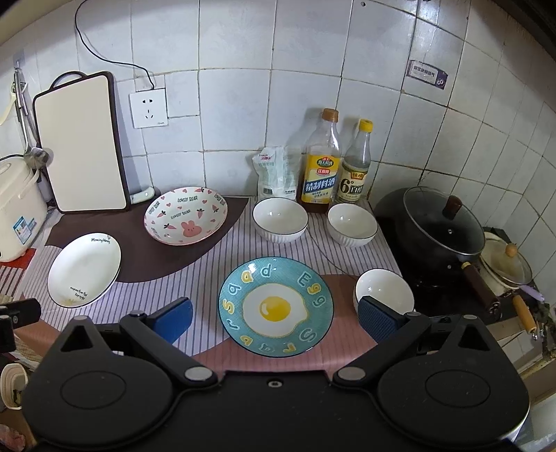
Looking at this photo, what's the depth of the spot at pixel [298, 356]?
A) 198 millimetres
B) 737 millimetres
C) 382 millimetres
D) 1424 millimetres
C) 382 millimetres
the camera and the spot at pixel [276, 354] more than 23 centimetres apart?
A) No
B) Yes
B) Yes
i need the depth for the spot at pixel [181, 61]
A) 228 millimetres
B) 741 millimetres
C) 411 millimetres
C) 411 millimetres
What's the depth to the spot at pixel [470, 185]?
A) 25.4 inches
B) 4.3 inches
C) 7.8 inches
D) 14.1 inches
A) 25.4 inches
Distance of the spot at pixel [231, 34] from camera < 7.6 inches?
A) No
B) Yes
A) No
